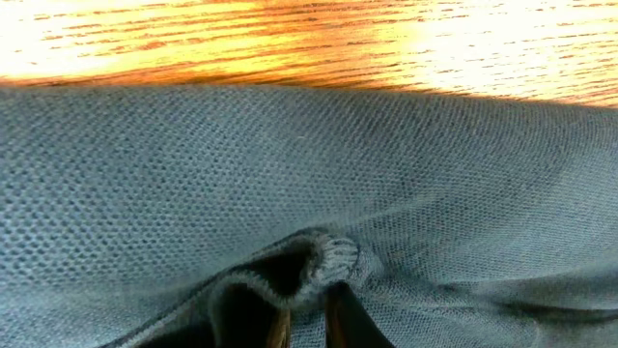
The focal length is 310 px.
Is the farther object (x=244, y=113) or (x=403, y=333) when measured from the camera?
(x=403, y=333)

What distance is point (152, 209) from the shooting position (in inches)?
2.56

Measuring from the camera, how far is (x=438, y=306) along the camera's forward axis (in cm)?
10.4

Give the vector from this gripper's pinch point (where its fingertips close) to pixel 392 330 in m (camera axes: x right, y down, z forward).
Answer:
(0.028, 0.017, 0.007)

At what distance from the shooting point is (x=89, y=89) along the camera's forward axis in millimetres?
63

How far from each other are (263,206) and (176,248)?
2.1 cm

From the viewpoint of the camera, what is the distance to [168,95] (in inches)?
2.59

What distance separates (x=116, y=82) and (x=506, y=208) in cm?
10.8

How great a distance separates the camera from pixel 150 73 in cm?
6.7

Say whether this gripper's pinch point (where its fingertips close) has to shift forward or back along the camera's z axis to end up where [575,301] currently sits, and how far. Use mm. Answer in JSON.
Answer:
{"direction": "forward", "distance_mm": 36}

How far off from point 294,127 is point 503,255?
84 mm

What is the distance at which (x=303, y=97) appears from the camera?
0.243ft

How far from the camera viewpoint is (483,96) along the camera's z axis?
0.09 meters

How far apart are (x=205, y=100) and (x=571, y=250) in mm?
133

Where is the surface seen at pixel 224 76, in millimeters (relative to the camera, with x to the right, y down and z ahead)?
(-19, -22, 71)

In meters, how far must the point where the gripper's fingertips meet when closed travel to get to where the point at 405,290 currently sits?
0.03

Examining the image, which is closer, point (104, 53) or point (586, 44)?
point (104, 53)

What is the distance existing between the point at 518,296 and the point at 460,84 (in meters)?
0.09

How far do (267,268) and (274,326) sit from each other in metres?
0.02

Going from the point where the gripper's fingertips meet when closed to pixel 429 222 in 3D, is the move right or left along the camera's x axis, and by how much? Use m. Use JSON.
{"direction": "right", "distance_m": 0.035}

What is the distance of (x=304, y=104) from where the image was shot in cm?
7.4

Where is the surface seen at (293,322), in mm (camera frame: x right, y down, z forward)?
(-5, 40, 85)

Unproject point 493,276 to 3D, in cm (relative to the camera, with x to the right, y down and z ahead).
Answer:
(6.3, 3.5, 10.7)

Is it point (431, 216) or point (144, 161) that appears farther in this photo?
point (431, 216)

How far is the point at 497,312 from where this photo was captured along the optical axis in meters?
0.12
